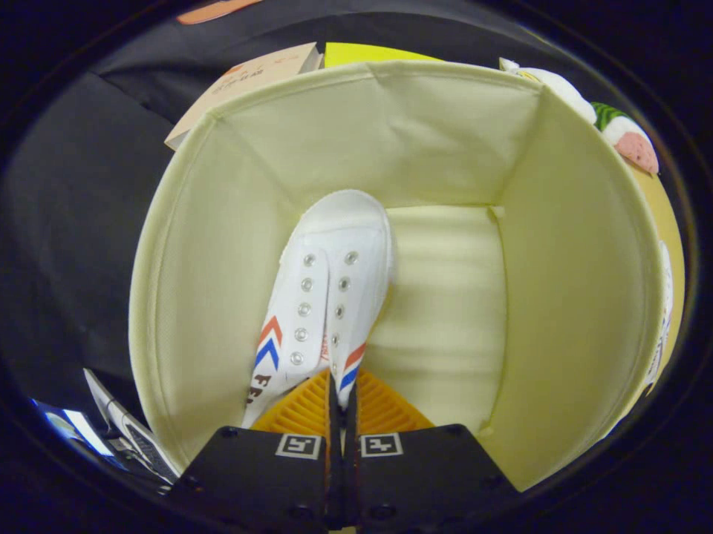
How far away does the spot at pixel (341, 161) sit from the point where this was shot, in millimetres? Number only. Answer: 143
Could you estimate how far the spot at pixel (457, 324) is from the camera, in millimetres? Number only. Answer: 169
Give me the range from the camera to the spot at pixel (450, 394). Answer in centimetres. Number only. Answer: 15.3
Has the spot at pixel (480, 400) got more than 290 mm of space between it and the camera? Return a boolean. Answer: False
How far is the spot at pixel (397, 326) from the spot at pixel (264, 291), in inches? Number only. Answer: 4.0
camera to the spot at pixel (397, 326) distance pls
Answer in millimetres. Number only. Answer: 176
